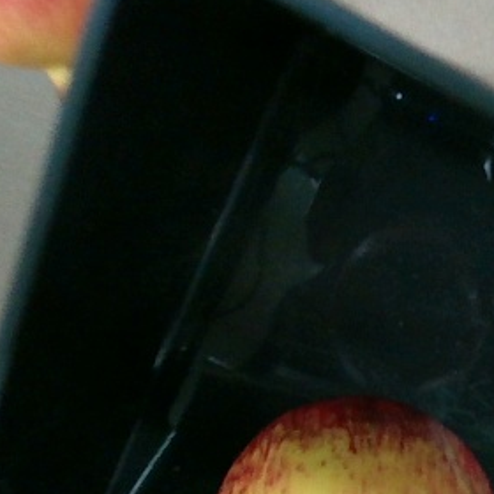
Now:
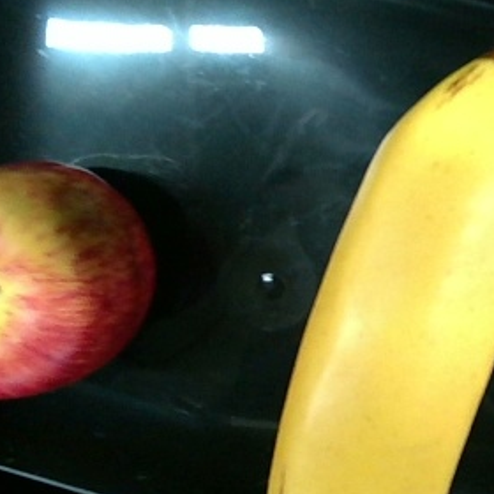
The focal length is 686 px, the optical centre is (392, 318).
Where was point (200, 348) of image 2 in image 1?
out of view
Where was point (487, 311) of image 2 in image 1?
out of view
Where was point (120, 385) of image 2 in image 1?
out of view
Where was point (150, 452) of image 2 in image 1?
out of view
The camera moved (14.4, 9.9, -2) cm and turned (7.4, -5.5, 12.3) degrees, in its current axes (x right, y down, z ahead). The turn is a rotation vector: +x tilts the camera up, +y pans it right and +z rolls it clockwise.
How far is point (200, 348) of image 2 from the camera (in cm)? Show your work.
Match in image 1: out of view, so can't triangulate
Depth ≈ 26.0 cm
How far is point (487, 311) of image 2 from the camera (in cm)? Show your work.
Match in image 1: out of view, so can't triangulate
Depth ≈ 12.2 cm
